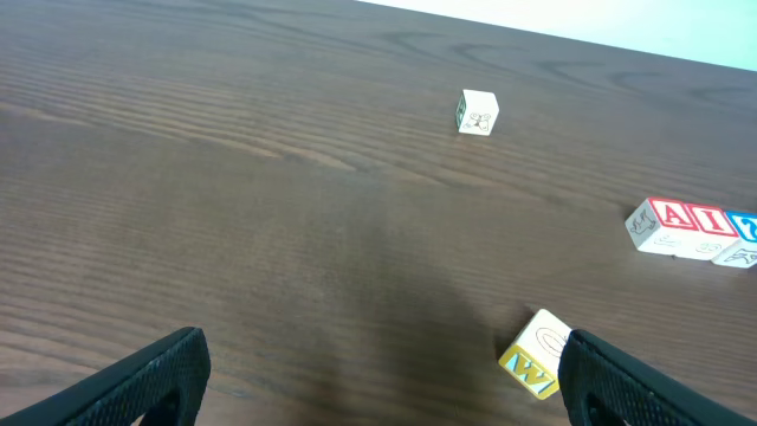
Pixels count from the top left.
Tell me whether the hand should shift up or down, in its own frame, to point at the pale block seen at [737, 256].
down
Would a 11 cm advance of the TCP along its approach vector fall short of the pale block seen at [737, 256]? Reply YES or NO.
YES
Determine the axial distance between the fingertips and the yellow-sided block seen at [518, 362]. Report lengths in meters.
0.080
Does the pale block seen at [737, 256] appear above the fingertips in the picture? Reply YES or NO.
YES
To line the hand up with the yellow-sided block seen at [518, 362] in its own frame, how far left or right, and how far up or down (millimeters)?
75 to the right and 91 down
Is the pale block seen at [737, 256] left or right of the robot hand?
right
